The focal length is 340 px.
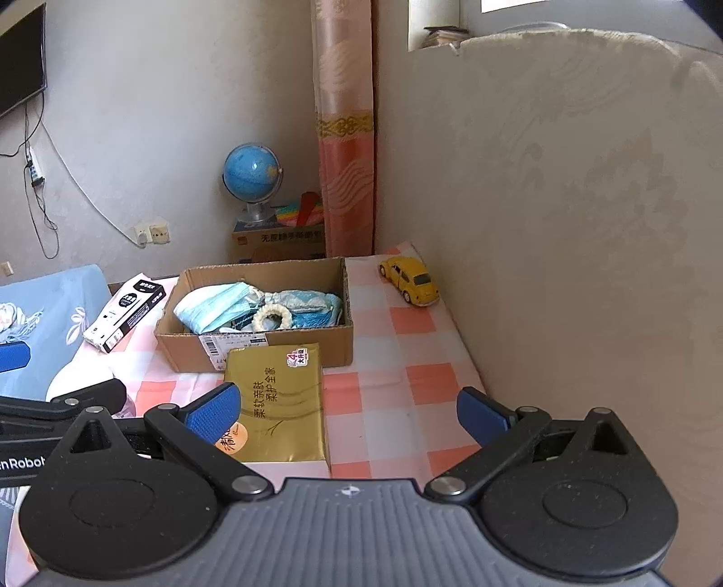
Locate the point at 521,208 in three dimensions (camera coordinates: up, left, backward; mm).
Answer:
(91, -152, -265)

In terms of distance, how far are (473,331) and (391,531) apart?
37.6cm

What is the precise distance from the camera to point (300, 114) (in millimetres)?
1079

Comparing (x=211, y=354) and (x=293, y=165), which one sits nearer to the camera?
(x=211, y=354)

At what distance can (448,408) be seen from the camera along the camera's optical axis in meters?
0.34

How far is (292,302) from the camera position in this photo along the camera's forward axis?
387 millimetres

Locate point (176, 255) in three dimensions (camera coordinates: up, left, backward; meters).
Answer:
(0.248, 0.793, -1.357)

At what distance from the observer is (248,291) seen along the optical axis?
381 mm

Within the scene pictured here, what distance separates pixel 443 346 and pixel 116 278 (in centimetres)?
161.1

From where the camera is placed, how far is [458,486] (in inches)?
2.14

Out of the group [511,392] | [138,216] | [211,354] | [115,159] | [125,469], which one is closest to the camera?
[125,469]

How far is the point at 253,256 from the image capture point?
3.784ft

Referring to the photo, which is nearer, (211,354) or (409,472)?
(409,472)

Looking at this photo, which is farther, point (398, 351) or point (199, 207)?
point (199, 207)

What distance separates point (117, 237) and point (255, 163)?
80.5 centimetres

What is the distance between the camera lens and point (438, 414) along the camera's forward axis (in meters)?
0.33

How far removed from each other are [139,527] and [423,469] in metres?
0.29

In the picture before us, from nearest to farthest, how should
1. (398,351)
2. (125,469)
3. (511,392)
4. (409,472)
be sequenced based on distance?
(125,469)
(409,472)
(511,392)
(398,351)

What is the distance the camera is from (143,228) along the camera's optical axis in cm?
124.7

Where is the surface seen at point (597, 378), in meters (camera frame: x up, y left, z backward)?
(-0.047, -0.170, -0.184)

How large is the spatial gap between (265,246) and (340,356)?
0.86 meters

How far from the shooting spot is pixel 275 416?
26.7cm

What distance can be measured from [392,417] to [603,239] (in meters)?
0.26
